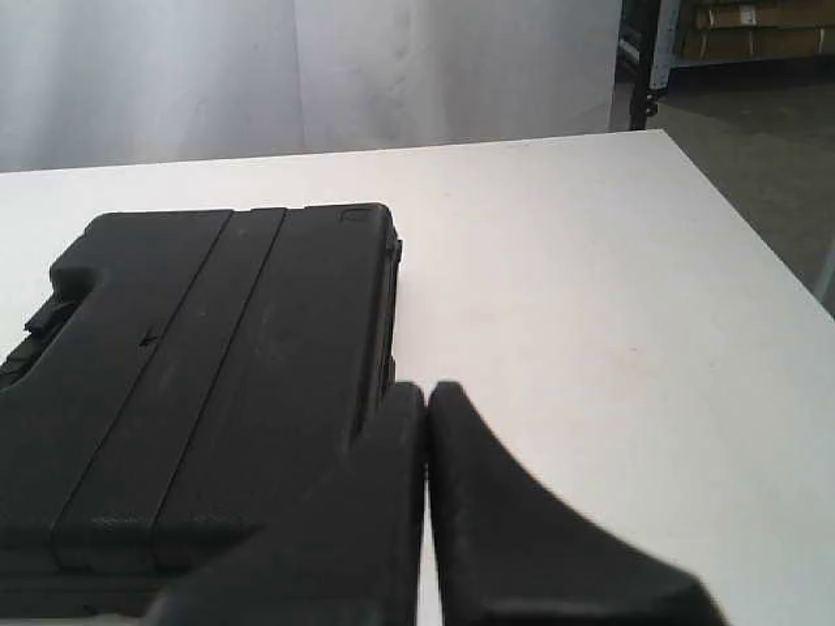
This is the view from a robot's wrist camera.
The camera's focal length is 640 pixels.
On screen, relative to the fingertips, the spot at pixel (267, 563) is lower.
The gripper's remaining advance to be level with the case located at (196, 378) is 18 cm.
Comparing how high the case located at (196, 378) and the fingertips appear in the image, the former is higher.
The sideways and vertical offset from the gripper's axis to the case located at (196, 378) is 11 cm left and 8 cm down.
